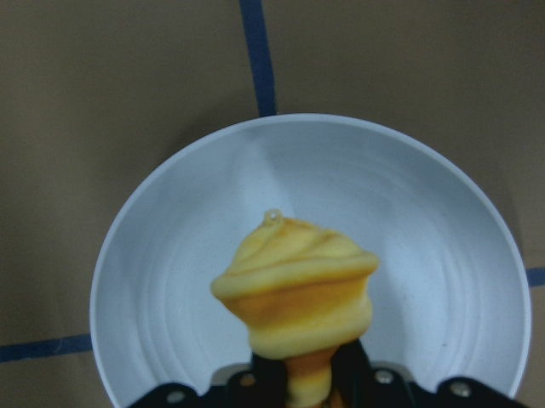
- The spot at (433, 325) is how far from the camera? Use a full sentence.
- The picture puts the spot at (433, 325) at a depth of 20.4cm.
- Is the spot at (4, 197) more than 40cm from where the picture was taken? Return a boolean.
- false
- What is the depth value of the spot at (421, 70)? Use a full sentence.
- From the look of it, the spot at (421, 70) is 18.2cm from the camera.
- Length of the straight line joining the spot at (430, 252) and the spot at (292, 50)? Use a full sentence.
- A string stretched from the spot at (430, 252) to the spot at (292, 50) would measure 11.8cm.
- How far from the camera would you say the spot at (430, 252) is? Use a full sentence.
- Looking through the camera, the spot at (430, 252) is about 19.6cm away.
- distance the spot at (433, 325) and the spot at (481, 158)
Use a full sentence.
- The vector from the spot at (433, 325) to the spot at (481, 158) has a length of 8.8cm.
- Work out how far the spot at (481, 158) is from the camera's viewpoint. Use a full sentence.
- From where the picture was taken, the spot at (481, 158) is about 18.8cm away.
